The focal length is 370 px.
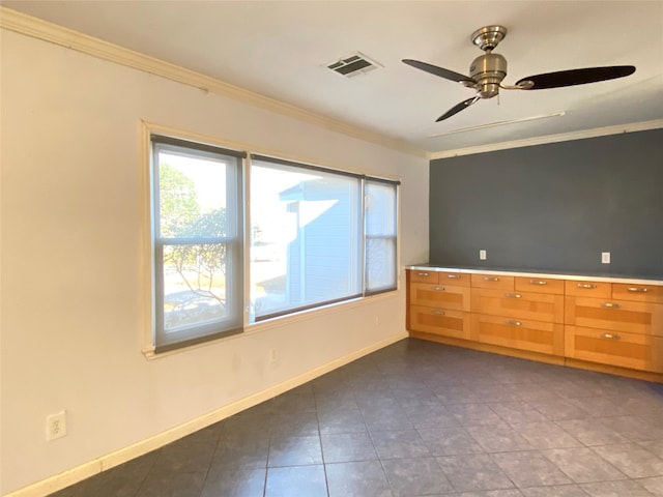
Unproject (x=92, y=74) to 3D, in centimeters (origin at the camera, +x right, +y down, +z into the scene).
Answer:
(-132, -96, 205)

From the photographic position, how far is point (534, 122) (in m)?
3.59

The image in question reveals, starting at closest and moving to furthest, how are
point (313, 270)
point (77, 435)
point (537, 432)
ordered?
1. point (77, 435)
2. point (537, 432)
3. point (313, 270)

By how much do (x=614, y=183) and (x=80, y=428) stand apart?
4.92m

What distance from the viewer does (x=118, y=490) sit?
194 centimetres

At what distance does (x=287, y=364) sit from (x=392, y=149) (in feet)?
8.82

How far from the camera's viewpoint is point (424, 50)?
7.13ft

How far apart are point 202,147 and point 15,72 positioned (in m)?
0.99

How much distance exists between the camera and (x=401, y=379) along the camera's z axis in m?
3.38

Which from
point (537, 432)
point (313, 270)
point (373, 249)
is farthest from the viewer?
point (373, 249)

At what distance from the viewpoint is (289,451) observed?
227 cm

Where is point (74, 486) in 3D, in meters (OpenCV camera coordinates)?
(-1.36, 1.26, 1.97)

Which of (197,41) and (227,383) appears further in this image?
(227,383)

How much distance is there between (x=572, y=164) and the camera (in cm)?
404

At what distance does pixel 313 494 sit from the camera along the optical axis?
1.90 m

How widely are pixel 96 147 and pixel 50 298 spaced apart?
0.85 m

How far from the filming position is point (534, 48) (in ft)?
7.07

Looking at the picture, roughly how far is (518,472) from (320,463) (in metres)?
1.10

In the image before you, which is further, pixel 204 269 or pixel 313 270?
pixel 313 270

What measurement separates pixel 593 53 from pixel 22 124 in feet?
10.3

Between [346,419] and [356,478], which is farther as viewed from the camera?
[346,419]

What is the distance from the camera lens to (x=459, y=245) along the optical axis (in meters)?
4.86

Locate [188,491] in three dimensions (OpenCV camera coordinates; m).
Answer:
(-0.74, 1.26, 1.93)
